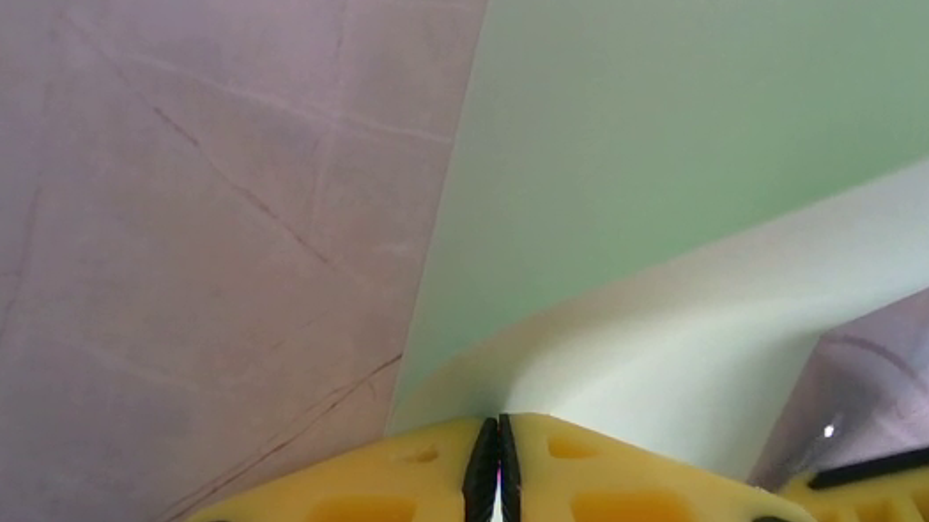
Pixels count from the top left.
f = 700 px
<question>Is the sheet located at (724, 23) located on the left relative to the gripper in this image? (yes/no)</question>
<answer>no</answer>
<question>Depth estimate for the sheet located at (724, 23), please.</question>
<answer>3.4 inches</answer>
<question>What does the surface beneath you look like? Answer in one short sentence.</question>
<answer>It is a pinkish, marble-look surface with brown and pale veins.</answer>
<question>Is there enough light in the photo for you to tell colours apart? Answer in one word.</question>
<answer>Yes</answer>
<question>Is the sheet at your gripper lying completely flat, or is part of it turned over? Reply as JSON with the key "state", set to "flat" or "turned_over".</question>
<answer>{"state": "turned_over"}</answer>
